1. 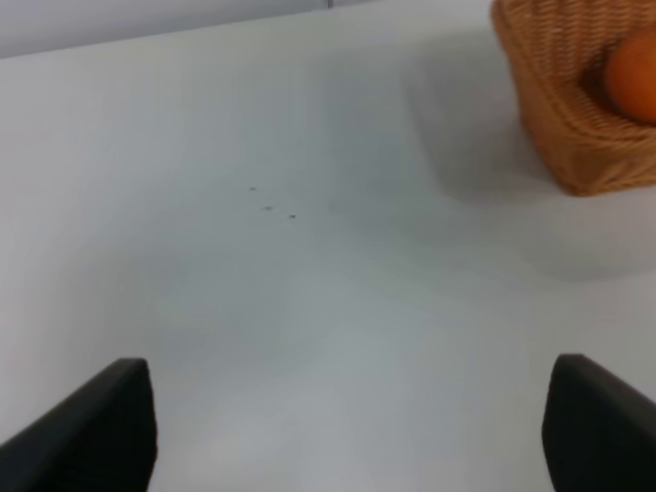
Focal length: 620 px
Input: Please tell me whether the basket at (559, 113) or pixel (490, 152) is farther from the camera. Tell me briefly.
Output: Looks like pixel (490, 152).
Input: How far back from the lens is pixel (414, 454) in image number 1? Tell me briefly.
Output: Roughly 37.9 cm.
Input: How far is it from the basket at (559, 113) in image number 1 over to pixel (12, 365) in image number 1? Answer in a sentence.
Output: I get 41.4 cm.
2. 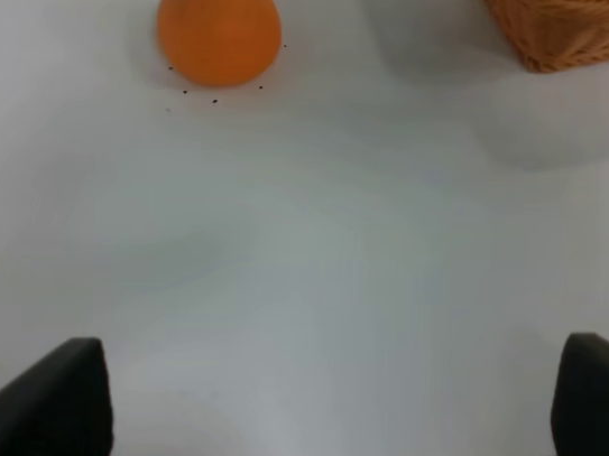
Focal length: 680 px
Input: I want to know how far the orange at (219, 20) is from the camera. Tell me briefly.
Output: Somewhere near 42.6 cm.
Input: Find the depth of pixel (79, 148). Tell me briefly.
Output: Around 45.8 cm.
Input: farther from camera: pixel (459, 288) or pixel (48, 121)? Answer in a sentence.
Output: That would be pixel (48, 121).
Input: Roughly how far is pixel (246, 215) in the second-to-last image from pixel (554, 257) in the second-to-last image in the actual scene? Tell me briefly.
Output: Just about 24.2 cm.
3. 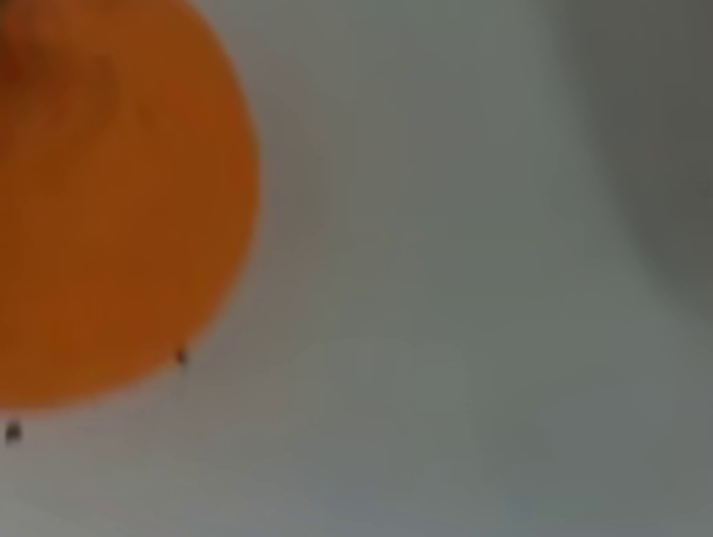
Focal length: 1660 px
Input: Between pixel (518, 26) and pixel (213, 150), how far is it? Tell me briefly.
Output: Around 8.2 cm, point to point.
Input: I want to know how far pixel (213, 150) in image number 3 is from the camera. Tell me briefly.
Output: 28.3 cm or so.
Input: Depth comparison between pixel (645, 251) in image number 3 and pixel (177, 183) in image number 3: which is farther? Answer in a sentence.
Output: Pixel (645, 251) in image number 3 sits farther back.
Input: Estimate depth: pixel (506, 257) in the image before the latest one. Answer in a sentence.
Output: The depth is 39.7 cm.
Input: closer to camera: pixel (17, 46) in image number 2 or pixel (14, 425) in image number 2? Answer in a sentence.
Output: That would be pixel (14, 425) in image number 2.
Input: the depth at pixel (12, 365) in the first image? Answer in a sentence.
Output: It's 44.2 cm away.
